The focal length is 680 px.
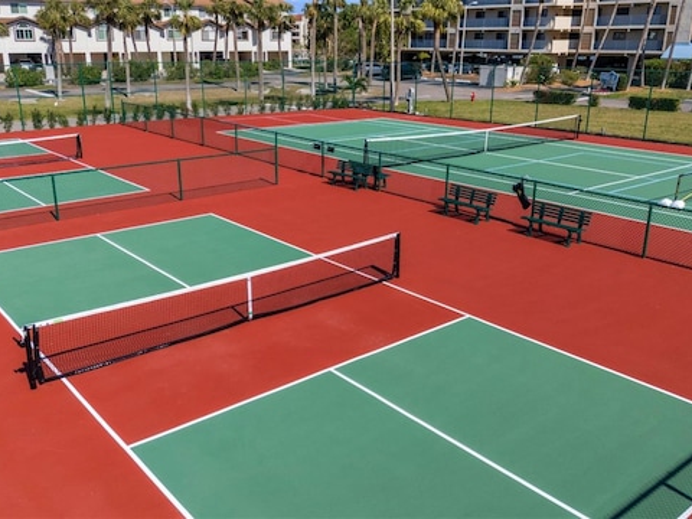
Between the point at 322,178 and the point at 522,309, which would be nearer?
the point at 522,309

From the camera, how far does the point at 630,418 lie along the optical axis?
9487mm

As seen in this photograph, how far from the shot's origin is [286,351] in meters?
11.3

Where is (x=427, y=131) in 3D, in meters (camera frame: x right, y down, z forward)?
(4.41, -6.92, 36.74)

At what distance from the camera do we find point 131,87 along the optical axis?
6326 centimetres

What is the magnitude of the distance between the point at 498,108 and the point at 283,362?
41.3 metres

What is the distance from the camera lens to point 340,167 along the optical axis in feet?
79.5

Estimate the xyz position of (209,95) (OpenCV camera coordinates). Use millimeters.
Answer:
(-11449, -13739, 56432)

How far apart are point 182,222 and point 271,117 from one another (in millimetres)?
25479

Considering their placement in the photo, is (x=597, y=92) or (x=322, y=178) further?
(x=597, y=92)

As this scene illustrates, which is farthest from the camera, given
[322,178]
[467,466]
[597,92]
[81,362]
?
[597,92]

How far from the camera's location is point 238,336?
11.8 m

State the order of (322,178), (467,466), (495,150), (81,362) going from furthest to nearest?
(495,150) → (322,178) → (81,362) → (467,466)

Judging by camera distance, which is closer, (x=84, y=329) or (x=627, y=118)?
(x=84, y=329)

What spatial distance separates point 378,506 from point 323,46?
63.3m

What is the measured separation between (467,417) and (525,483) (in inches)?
59.1

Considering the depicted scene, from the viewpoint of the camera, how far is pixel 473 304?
13.3 meters

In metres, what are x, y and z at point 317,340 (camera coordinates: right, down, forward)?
(-0.49, 1.41, 11.68)

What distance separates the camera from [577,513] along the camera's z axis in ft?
24.9

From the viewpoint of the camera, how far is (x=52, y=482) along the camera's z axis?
7989 mm

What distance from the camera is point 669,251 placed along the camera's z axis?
1680 cm

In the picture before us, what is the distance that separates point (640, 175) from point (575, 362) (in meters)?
17.3

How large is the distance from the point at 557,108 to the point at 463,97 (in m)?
12.8
